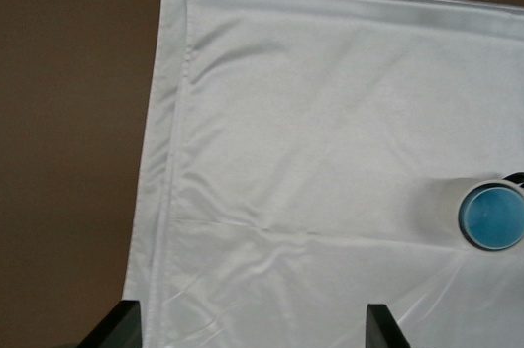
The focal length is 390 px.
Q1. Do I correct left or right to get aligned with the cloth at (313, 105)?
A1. right

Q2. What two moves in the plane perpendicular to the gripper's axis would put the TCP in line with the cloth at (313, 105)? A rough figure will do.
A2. right by 6 centimetres / up by 13 centimetres

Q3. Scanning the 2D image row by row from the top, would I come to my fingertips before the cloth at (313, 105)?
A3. no

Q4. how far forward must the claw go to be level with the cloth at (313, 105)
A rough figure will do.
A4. 41 centimetres

